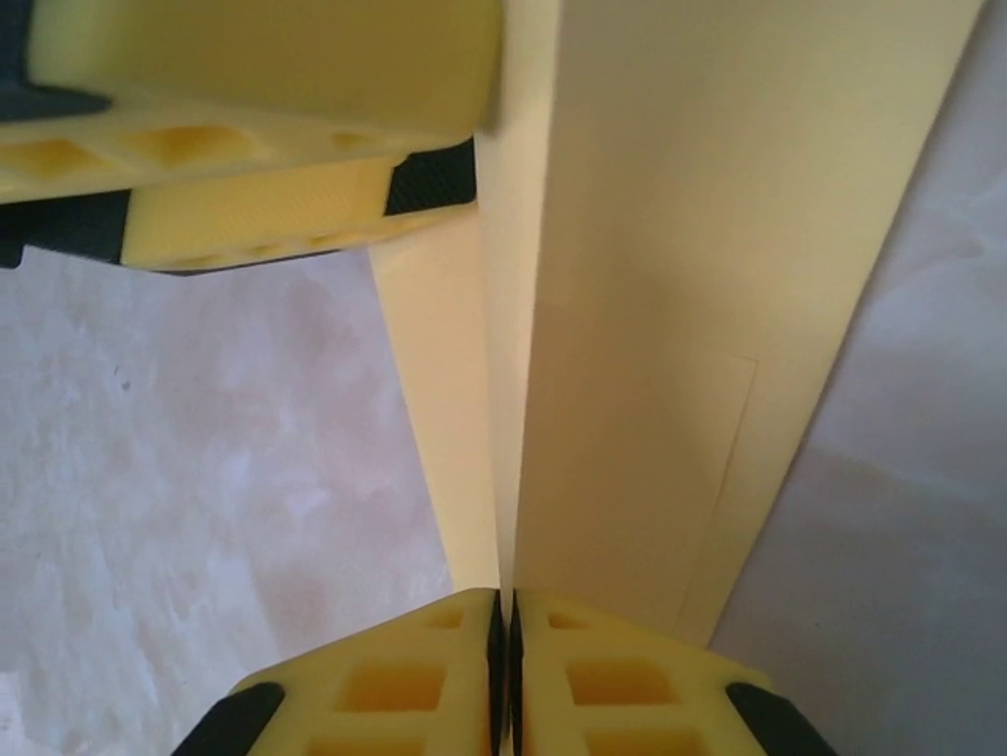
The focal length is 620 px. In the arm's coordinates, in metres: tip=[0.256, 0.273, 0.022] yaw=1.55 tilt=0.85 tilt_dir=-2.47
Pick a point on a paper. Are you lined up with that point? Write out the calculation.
Paper: pixel (663, 314)
Spot straight below the gripper: (549, 606)
Offset right in the picture ≈ 0.024 m
Offset up in the picture ≈ 0.045 m
Picture right, in the arm's axes = (cos(yaw), sin(yaw)) = (cos(1.55), sin(1.55)) = (0.021, 1.000)
Picture up, in the arm's axes = (-sin(yaw), cos(yaw)) = (-1.000, 0.021)
Move = offset right · picture right + offset up · picture up = 0.024 · (0.021, 1.000) + 0.045 · (-1.000, 0.021) = (-0.044, 0.025) m
New position = tip + move = (0.256, 0.273) + (-0.044, 0.025) = (0.212, 0.298) m
Distance to move = √((-0.044)² + 0.025²) = 0.051 m
Lined up (within 0.02 m)? 0.051 ≥ 0.02, so no
